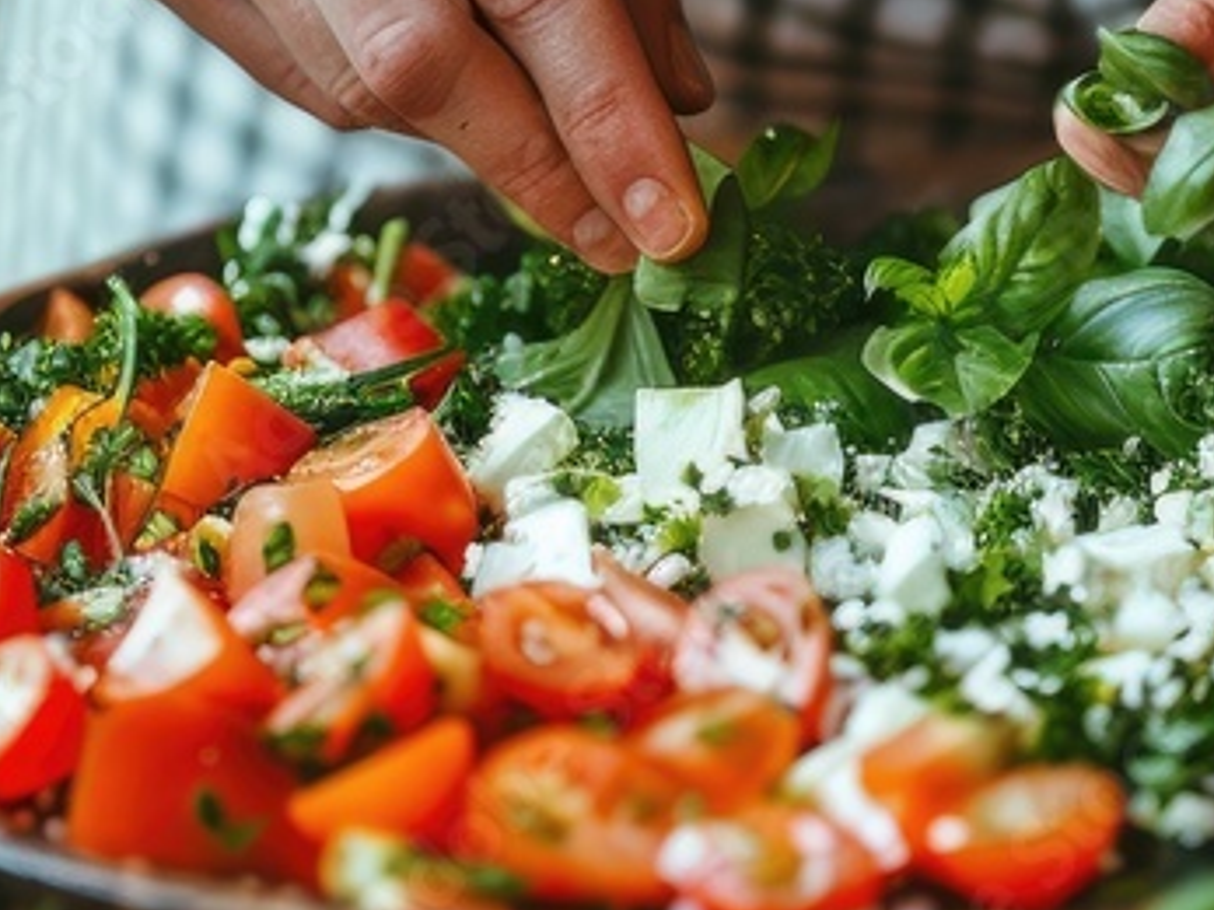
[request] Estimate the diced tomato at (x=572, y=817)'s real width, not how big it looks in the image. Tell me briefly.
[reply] Best guess: 2.8 cm.
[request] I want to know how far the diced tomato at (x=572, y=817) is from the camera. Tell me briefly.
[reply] Estimated at 71.6 cm.
